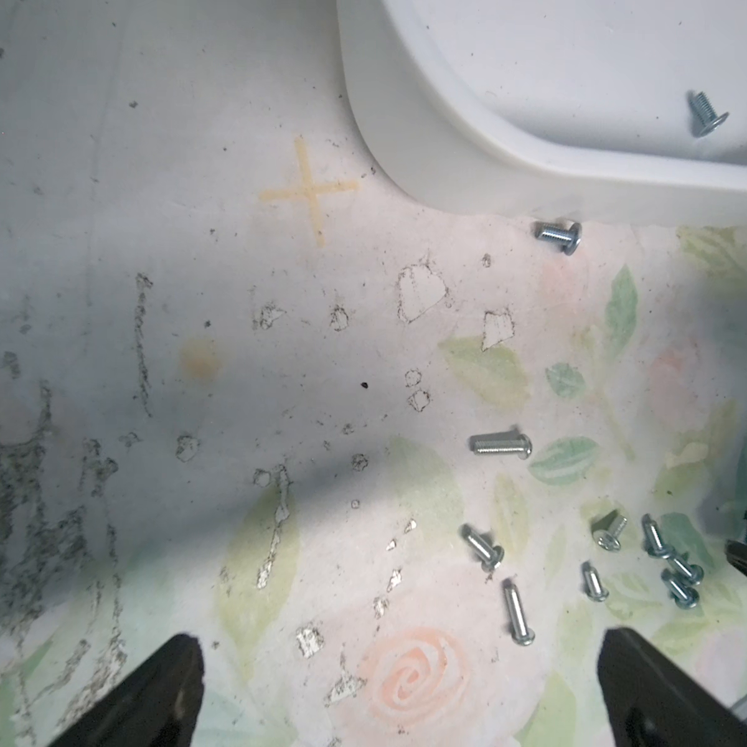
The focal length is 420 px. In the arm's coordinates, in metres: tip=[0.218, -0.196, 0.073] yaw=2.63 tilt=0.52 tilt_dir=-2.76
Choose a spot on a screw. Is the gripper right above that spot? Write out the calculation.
Screw: pixel (521, 634)
Where the gripper would land: (345, 530)
Offset right in the picture ≈ 0.076 m
Offset up in the picture ≈ -0.052 m
Picture right, in the arm's axes = (cos(yaw), sin(yaw)) = (cos(2.63), sin(2.63)) = (-0.872, 0.490)
Picture up, in the arm's axes = (-sin(yaw), cos(yaw)) = (-0.490, -0.872)
Move = offset right * picture right + offset up * picture up = 0.076 * (-0.872, 0.490) + (-0.052) * (-0.490, -0.872) = (-0.041, 0.083) m
New position = tip + move = (0.218, -0.196) + (-0.041, 0.083) = (0.177, -0.113) m
Length of the move = sqrt((-0.041)^2 + 0.083^2) = 0.093 m
Lined up (within 0.02 m)? 0.093 >= 0.02, so no
